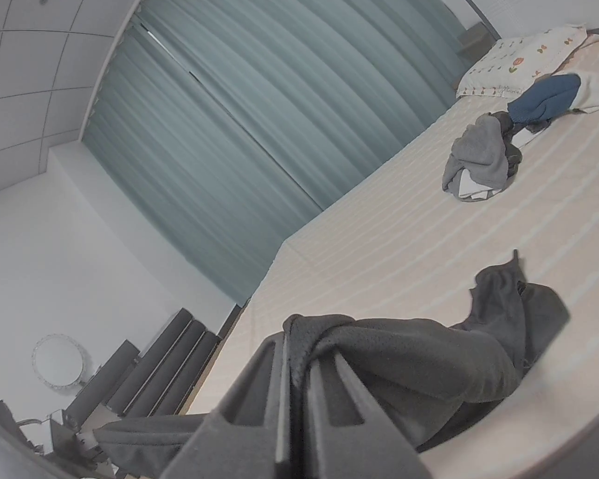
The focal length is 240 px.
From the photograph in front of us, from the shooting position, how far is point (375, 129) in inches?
60.37

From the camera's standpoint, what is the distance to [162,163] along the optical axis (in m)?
2.06

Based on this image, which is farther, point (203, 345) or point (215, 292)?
point (215, 292)

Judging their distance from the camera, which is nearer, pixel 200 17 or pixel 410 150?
pixel 410 150

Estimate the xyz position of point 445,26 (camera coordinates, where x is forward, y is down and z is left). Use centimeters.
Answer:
(107.9, -138.1, -100.7)

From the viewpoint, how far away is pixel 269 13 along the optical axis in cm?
124.7

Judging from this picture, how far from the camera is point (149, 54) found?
1.52 m

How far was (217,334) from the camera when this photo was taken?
2.49 m

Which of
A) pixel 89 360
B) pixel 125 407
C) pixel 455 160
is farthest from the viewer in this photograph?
pixel 89 360

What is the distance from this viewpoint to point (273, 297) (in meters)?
1.09

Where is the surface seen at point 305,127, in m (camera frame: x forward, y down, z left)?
(1.635, -0.810, -0.049)

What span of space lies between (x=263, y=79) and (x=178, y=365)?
2.57m

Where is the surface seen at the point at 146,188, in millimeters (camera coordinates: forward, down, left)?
(2260, -521, 1645)

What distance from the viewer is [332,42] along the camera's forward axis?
1295mm

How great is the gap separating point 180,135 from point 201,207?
71.1 centimetres

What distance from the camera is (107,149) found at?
213.6cm

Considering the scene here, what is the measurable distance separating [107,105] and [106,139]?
0.39 metres

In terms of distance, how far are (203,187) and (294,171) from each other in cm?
88.4

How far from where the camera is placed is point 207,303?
2590mm

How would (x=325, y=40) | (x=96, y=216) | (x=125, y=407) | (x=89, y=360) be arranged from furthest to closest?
1. (x=96, y=216)
2. (x=89, y=360)
3. (x=125, y=407)
4. (x=325, y=40)

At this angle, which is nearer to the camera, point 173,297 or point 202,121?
point 202,121

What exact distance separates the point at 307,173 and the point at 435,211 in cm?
129.2

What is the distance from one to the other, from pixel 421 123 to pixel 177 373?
2.90 metres
